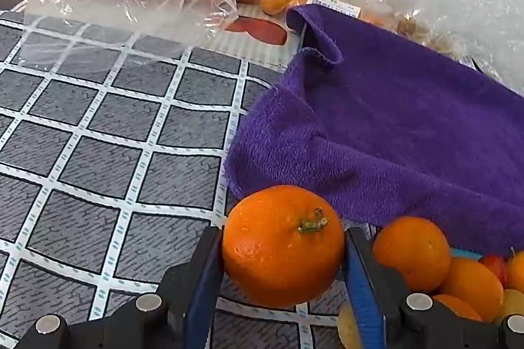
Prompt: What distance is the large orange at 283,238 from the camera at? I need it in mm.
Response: 101 millimetres or so.

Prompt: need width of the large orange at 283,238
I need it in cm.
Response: Roughly 4.0 centimetres.

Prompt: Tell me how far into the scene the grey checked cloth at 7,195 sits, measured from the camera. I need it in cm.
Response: That's 12.4 centimetres.

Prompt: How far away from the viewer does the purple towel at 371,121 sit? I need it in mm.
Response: About 247 millimetres.

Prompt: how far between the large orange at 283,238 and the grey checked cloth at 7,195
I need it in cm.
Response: 13.1 centimetres or so.

